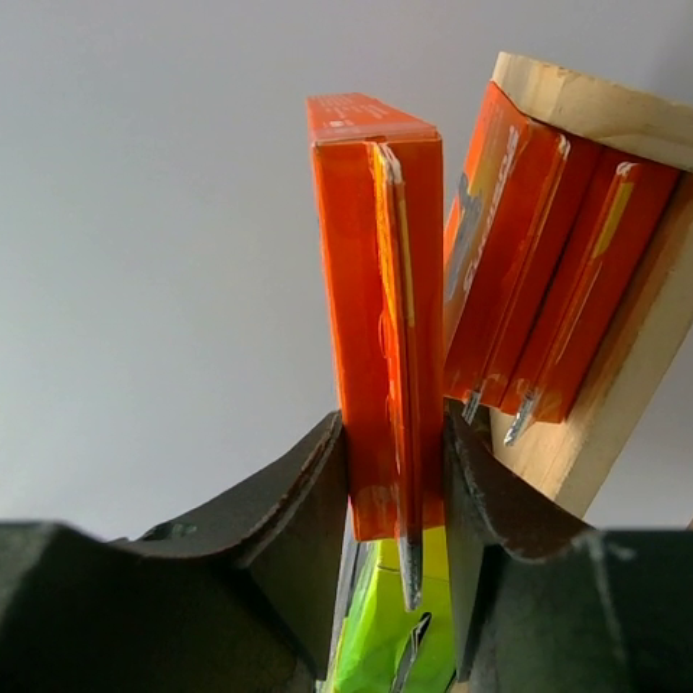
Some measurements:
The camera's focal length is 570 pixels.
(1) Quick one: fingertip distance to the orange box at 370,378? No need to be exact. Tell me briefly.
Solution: The straight-line distance between the gripper tips and the orange box at 370,378 is 0.03 m.
